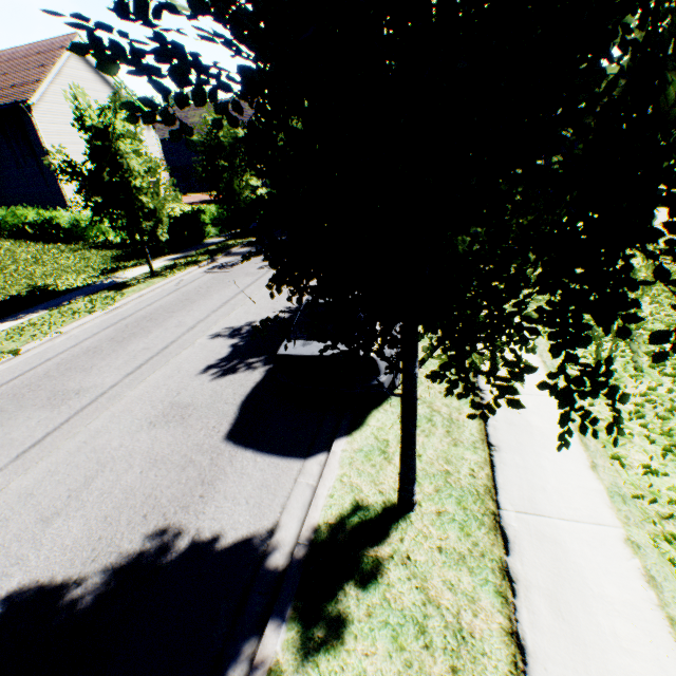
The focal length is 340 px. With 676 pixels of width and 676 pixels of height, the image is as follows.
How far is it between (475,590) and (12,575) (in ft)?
15.9

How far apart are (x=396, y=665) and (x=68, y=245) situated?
23.4m

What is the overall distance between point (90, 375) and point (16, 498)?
3259 mm

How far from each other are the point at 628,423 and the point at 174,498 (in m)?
6.43

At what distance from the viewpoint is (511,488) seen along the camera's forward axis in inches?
158

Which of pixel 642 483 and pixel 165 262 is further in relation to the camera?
pixel 165 262

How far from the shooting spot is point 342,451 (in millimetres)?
4734

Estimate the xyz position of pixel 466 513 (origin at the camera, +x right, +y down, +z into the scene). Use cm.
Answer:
(143, 197, 378)

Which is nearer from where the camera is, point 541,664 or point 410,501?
point 541,664

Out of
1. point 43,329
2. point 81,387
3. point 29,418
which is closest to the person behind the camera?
point 29,418

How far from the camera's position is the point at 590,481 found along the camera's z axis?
4023 mm

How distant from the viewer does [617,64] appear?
1.79m

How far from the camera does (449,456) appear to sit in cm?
450

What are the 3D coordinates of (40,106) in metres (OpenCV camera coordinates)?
(-18.90, -14.74, 21.48)

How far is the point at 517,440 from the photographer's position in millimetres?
4660

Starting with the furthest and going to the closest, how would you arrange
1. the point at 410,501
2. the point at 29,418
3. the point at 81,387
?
1. the point at 81,387
2. the point at 29,418
3. the point at 410,501

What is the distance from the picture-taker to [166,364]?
7520mm

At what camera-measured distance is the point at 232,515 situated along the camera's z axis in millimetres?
4113

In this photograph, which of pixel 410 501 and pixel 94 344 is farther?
pixel 94 344

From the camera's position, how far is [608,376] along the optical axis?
1.40 metres

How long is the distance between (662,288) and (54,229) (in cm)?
2790

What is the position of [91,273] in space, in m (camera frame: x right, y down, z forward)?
(-10.98, -2.89, 15.05)

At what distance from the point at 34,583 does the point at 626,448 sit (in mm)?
7228
